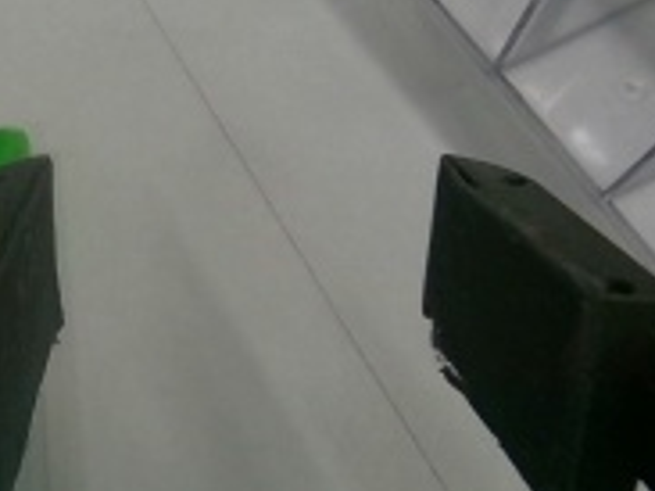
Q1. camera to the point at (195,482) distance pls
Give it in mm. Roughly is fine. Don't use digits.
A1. one hundred sixty-five millimetres

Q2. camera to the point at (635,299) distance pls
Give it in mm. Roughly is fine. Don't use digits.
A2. seventy-seven millimetres

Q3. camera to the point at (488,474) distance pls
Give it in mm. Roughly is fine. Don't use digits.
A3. one hundred seventy-six millimetres

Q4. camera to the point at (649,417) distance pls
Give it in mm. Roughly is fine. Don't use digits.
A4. eighty-one millimetres

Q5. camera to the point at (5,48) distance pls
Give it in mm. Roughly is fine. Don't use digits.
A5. one hundred ninety-five millimetres

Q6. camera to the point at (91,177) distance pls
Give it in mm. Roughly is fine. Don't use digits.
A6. one hundred eighty-six millimetres

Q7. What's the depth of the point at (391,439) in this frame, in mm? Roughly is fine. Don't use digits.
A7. one hundred seventy-five millimetres

